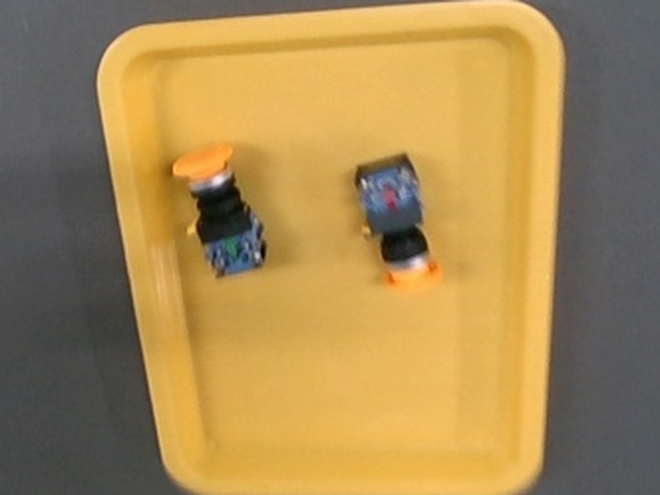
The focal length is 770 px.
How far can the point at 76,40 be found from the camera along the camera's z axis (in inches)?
18.45

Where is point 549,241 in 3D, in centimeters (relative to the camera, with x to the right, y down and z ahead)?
(13.0, -0.3, 47.0)

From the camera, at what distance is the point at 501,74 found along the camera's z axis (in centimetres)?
46.3

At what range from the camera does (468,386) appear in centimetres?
53.8

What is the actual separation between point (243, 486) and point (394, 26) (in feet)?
1.089

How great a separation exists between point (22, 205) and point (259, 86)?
0.601 ft

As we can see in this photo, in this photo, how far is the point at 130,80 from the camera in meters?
0.451

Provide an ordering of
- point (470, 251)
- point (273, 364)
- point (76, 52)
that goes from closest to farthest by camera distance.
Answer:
point (76, 52)
point (470, 251)
point (273, 364)

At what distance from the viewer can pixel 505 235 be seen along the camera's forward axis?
498mm

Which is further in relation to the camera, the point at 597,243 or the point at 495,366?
the point at 495,366

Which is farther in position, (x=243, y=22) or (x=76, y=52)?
(x=76, y=52)

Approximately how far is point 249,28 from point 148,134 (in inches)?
3.75

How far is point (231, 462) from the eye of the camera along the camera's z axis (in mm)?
560

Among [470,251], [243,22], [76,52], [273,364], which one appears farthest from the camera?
[273,364]

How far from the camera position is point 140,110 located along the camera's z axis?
466mm

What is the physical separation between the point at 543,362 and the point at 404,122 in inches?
7.00

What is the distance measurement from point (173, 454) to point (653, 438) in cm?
33.6

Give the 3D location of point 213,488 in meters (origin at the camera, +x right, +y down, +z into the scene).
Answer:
(-0.085, 0.175, 0.550)

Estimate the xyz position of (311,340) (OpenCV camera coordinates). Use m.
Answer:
(-0.014, 0.065, 0.532)

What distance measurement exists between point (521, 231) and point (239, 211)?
0.569 ft

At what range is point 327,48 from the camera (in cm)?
46.2

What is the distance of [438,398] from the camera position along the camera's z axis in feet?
1.782

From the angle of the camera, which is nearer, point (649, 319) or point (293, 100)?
point (293, 100)
